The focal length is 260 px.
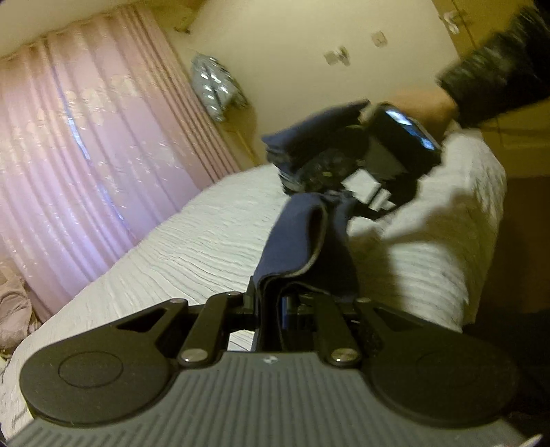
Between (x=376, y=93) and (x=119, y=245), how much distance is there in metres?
2.21

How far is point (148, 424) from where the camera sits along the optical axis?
3.5 centimetres

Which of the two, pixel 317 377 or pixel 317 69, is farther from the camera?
pixel 317 69

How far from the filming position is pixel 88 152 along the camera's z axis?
64.07 inches

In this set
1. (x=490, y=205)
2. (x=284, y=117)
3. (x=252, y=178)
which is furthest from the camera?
(x=284, y=117)

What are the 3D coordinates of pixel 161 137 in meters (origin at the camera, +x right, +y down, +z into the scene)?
(-0.982, -0.743, 1.970)

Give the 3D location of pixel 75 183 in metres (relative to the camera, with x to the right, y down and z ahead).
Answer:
(-1.599, -0.322, 1.578)

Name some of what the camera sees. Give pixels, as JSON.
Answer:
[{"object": "navy knit garment", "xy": [302, 237]}]

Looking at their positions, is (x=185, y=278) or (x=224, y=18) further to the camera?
(x=224, y=18)

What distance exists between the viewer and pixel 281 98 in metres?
1.93

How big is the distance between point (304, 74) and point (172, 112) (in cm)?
120.2

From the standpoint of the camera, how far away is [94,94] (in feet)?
5.22

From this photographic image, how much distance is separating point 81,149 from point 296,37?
75.34 inches

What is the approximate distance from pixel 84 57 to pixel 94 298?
2.13 meters

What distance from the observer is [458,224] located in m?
0.32

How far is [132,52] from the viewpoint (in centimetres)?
173.6

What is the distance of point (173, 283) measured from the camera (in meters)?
0.67

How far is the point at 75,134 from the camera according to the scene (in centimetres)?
154.6
